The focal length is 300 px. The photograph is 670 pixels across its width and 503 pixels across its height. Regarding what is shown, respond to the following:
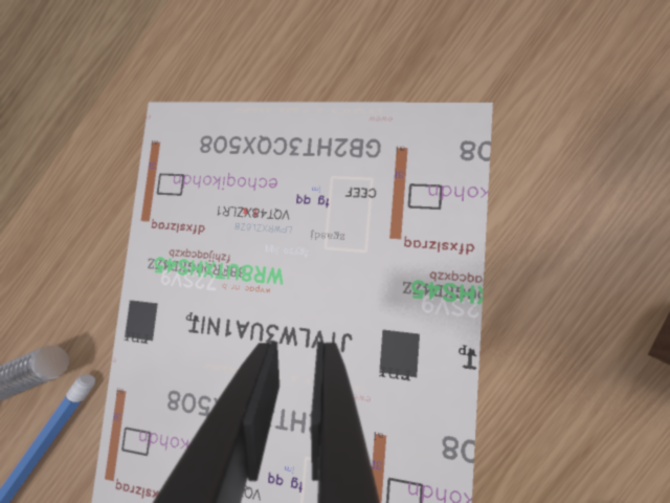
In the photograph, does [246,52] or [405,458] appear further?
[246,52]

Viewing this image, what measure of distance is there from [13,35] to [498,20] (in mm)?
1661

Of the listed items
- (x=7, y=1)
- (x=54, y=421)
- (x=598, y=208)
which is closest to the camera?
(x=598, y=208)

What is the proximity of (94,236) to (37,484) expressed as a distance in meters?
0.155

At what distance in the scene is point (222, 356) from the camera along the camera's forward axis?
17.4cm

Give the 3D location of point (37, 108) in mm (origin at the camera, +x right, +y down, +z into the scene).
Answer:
(-1015, -487, 1030)

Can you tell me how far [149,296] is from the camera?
18.4 centimetres

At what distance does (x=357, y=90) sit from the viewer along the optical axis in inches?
6.93

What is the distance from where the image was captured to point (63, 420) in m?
0.178

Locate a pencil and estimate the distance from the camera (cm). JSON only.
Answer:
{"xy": [46, 436], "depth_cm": 17.6}

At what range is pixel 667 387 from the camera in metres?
0.141

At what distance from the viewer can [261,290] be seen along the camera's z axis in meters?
0.174

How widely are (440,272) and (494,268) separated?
0.090 ft

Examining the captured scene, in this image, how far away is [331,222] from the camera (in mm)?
171

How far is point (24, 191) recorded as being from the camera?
100.7cm

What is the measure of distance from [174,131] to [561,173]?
225mm

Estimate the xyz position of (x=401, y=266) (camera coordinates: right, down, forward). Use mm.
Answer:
(36, 8, 163)

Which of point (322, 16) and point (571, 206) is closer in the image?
point (571, 206)
